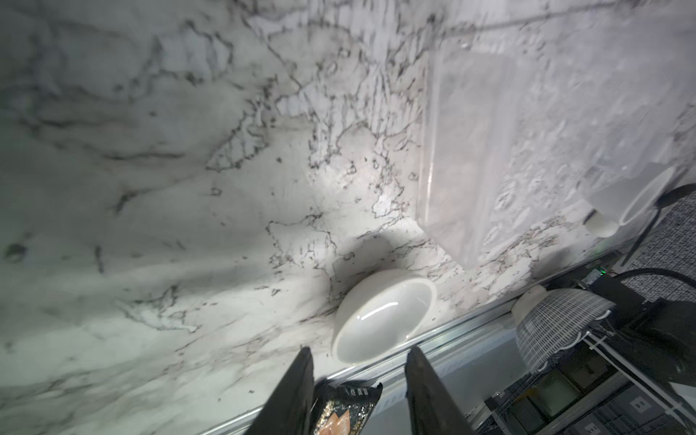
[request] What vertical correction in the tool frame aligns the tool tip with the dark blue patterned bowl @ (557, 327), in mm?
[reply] Move 110 mm down.
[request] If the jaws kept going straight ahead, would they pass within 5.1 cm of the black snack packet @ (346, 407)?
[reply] No
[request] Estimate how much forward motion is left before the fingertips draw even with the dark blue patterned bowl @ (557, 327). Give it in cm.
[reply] Around 11.2 cm forward.
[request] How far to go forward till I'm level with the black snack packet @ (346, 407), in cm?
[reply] It's 4.6 cm.
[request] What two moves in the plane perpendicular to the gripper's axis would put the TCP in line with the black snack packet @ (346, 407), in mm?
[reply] It's 8 mm left and 113 mm down in the gripper's frame.
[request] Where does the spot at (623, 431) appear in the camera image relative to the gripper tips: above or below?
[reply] The spot at (623, 431) appears below the gripper tips in the camera image.
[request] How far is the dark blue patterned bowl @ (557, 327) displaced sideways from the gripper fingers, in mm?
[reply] Looks like 203 mm right.
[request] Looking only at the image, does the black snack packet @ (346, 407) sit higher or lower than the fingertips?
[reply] In the image, the black snack packet @ (346, 407) appears lower than the fingertips.
